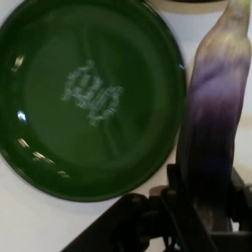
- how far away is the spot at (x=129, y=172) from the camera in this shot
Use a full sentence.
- The z-distance from the camera to the spot at (x=129, y=172) is 335 millimetres.
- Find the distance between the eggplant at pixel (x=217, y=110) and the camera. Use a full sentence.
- The eggplant at pixel (x=217, y=110) is at a depth of 146 millimetres.
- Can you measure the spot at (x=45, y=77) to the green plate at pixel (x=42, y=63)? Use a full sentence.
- The vector from the spot at (x=45, y=77) to the green plate at pixel (x=42, y=63) has a length of 16 millimetres.
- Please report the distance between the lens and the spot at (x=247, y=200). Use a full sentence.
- From the lens, the spot at (x=247, y=200) is about 124 millimetres away.
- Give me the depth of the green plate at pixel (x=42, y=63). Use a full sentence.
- The z-distance from the camera to the green plate at pixel (x=42, y=63) is 358 millimetres.
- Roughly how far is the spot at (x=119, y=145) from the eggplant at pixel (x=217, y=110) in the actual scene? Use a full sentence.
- A string stretched from the spot at (x=119, y=145) to the eggplant at pixel (x=217, y=110) would measure 210 millimetres.
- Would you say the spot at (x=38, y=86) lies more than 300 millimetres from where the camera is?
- Yes
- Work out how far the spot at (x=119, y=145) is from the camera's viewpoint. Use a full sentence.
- The spot at (x=119, y=145) appears at a camera distance of 348 millimetres.
